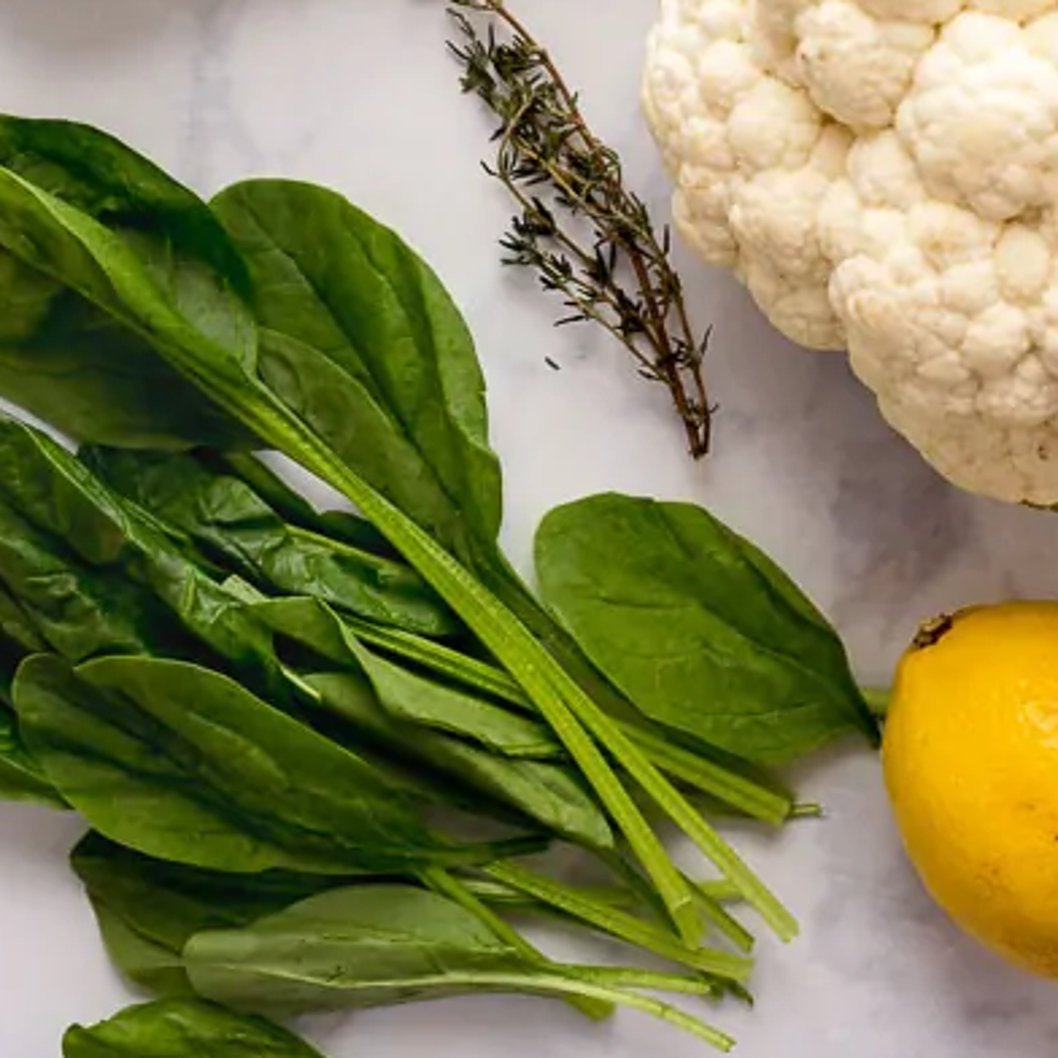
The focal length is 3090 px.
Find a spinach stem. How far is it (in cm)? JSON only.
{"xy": [508, 654], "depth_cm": 58.6}
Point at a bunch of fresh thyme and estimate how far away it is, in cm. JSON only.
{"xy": [557, 176], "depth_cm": 60.0}
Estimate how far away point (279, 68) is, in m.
0.616
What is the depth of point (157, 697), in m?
0.574
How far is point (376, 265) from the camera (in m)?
0.601
